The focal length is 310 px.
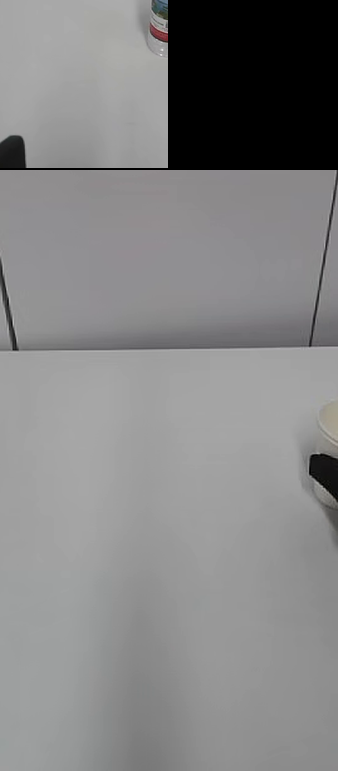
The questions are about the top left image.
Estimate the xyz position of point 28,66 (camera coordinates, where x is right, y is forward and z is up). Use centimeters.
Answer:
(-8.5, 49.5, 2.7)

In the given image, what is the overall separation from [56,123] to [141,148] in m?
0.115

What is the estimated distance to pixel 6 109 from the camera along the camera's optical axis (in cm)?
44.2

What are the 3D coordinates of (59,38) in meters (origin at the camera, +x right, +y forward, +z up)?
(-0.041, 0.534, 0.077)

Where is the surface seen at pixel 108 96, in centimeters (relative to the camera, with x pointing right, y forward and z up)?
(3.4, 44.1, -1.8)

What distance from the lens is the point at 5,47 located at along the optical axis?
0.528 m

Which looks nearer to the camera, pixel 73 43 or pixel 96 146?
pixel 96 146

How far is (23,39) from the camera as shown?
540 mm

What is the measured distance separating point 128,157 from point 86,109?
0.092 meters

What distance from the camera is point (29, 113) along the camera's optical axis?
0.434 meters

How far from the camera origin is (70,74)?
476 mm

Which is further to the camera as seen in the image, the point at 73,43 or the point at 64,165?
the point at 73,43

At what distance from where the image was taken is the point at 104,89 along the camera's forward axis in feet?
1.478

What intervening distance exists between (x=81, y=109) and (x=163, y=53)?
16.0 centimetres

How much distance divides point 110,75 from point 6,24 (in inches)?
8.85

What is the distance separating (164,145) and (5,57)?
0.284 meters

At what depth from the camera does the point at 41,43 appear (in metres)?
0.529

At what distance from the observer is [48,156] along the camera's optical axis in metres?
0.389

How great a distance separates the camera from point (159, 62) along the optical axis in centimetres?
47.8

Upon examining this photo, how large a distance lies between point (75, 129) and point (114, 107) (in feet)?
0.201
